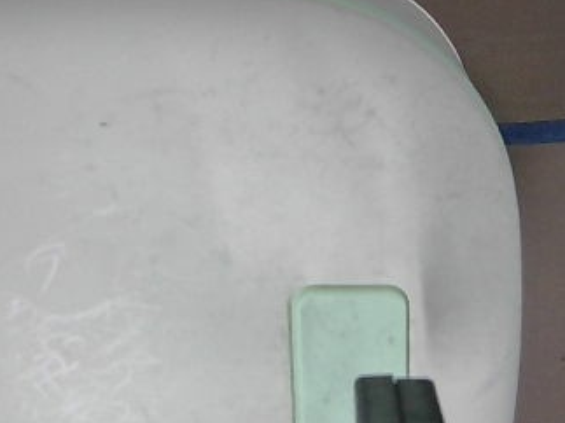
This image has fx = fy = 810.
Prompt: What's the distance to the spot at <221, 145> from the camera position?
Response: 15.9 cm.

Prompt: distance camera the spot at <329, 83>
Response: 15.5 cm.

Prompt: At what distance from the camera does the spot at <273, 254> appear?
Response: 16.4 cm.

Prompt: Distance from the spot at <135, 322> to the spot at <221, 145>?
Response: 4.3 cm.

